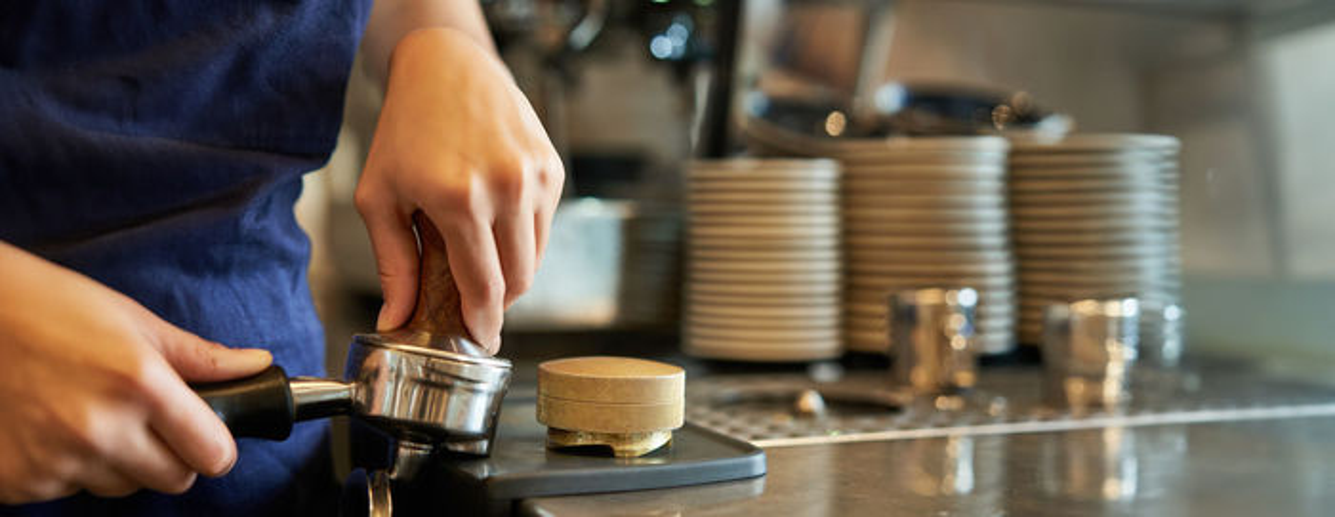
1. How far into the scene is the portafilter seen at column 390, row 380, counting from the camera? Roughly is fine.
71 cm
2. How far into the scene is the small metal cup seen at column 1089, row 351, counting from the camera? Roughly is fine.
104 cm
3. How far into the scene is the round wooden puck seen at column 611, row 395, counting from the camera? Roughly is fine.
77 cm
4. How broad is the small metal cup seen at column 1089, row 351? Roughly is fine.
5 cm
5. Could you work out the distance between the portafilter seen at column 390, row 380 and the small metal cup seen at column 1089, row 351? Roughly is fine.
48 cm
